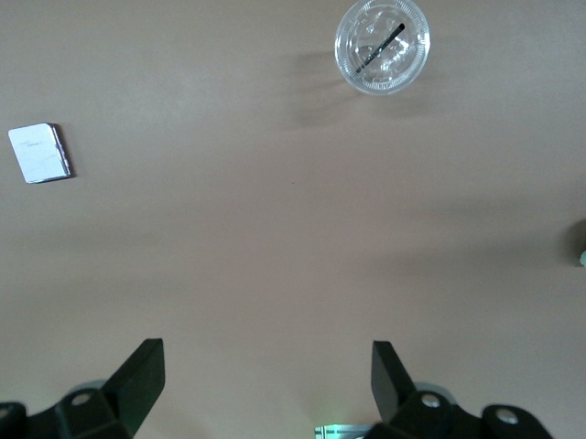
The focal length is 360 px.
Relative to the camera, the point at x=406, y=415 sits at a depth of 4 inches.
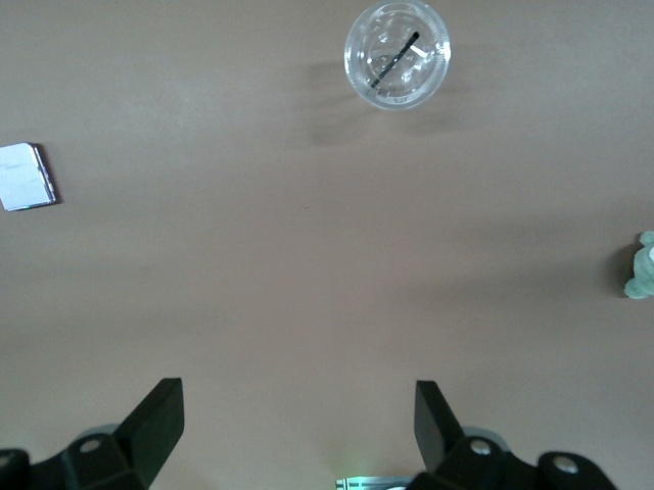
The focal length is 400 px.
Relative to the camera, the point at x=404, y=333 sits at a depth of 23 inches.
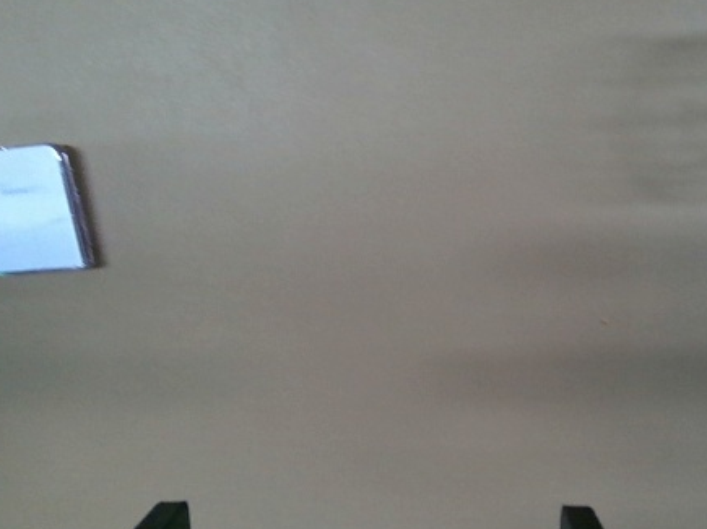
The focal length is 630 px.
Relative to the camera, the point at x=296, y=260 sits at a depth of 17 inches.
